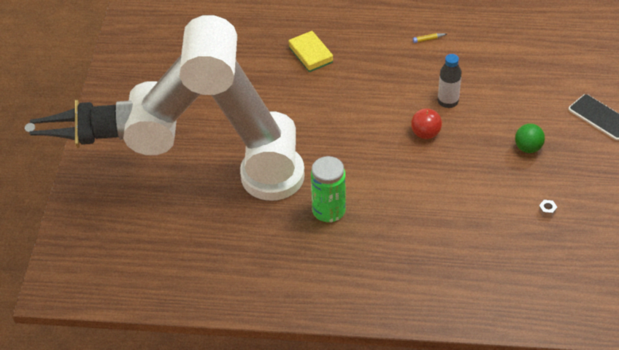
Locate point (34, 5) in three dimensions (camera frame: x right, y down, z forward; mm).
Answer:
(-983, -607, 4095)

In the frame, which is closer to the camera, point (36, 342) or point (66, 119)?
point (66, 119)

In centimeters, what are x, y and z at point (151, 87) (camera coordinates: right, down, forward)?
(-33.7, -18.8, 244.1)

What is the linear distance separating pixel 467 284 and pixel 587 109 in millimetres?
580

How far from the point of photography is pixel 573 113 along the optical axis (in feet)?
8.731

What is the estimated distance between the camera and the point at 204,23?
2.263m

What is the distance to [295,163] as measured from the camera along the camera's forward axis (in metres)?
2.540

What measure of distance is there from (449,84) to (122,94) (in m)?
0.778

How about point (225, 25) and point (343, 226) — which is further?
point (343, 226)

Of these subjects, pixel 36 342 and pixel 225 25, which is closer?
pixel 225 25

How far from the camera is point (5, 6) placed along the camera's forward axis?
4097 millimetres

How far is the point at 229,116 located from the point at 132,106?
8.66 inches

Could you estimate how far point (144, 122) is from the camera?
2.379m

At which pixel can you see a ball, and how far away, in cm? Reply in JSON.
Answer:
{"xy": [530, 138], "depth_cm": 254.0}

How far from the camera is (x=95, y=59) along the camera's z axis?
9.281 feet

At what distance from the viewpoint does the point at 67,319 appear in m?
2.331

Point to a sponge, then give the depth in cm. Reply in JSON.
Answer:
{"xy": [310, 51], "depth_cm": 278.8}

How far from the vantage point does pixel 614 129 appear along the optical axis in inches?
103.05

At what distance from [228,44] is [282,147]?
11.19 inches
